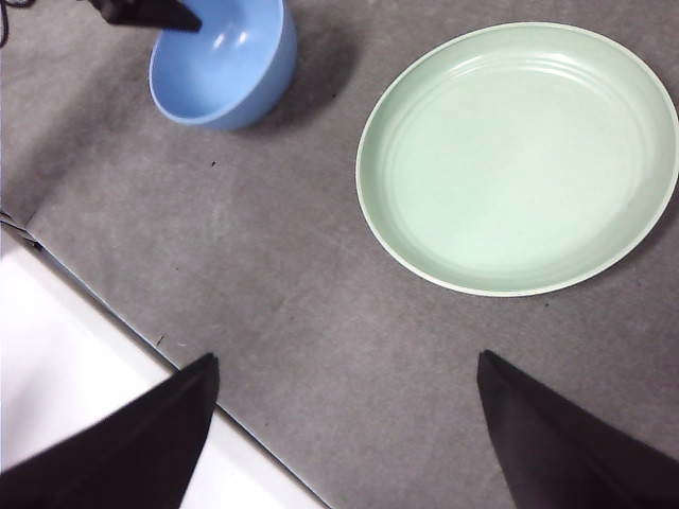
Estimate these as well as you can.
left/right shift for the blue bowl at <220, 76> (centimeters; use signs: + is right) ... -11.9
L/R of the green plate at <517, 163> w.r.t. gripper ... right
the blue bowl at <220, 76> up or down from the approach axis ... up
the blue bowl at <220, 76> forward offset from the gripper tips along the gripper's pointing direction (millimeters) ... 372
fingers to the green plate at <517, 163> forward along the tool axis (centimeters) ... 22.7
